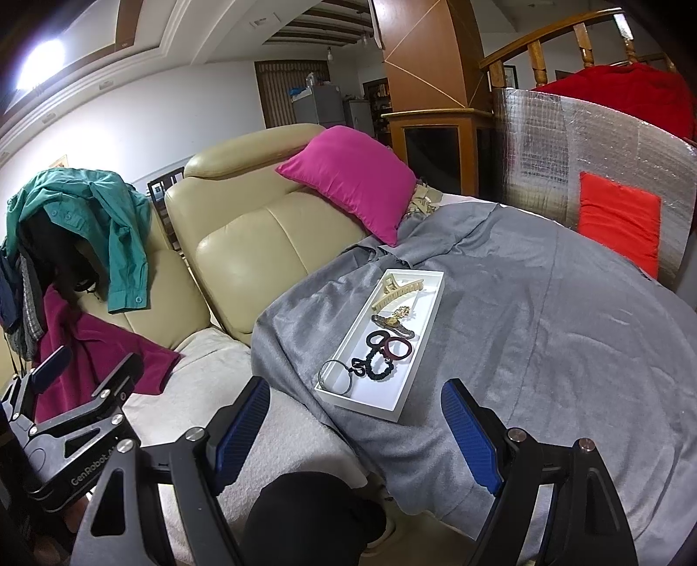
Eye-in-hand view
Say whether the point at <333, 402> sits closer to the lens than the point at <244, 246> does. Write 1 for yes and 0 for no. 1
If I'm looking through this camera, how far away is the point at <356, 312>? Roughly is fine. From where the picture was taken, the point at <356, 312> is about 57 cm away.
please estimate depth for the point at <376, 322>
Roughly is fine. From the viewpoint of this photo, the point at <376, 322> is 54 cm away.
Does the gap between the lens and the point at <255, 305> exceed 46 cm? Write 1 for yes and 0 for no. 1
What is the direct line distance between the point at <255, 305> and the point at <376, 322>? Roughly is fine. The distance from the point at <255, 305> to the point at <376, 322> is 31 cm.
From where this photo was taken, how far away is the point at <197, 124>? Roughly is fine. Judging by eye, the point at <197, 124> is 275 cm from the camera.
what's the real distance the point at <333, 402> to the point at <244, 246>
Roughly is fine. Taking depth into account, the point at <333, 402> and the point at <244, 246> are 45 cm apart.
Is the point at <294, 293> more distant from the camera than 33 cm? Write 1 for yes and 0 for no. 1
